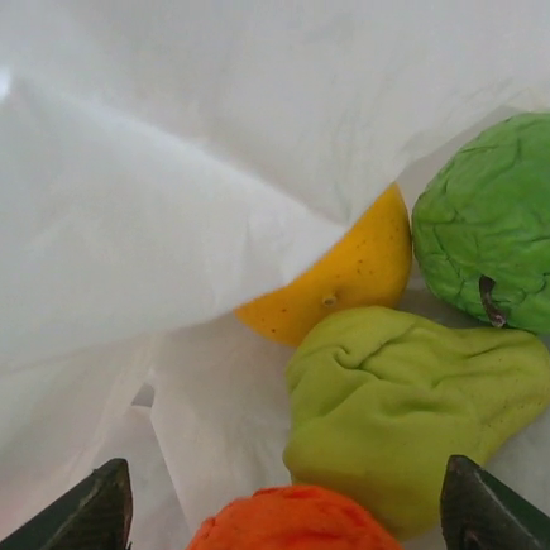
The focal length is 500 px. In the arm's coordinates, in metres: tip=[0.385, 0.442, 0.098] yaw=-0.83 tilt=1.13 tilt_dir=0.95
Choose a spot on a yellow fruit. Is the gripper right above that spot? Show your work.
Yellow fruit: at (364, 271)
Going straight down, the gripper lands at: (335, 515)
Error right in the picture ≈ 0.012 m
Error up in the picture ≈ 0.077 m
Picture right, in the arm's axes = (cos(yaw), sin(yaw)) = (cos(-0.83), sin(-0.83)) = (0.675, -0.738)
Picture up, in the arm's axes = (-sin(yaw), cos(yaw)) = (0.738, 0.675)
Move = error right × picture right + error up × picture up = 0.012 × (0.675, -0.738) + 0.077 × (0.738, 0.675) = (0.065, 0.043) m
New position = tip + move = (0.385, 0.442) + (0.065, 0.043) = (0.450, 0.485) m
Length of the move = √(0.065² + 0.043²) = 0.078 m
Lined up (within 0.02 m)? 0.078 ≥ 0.02, so no
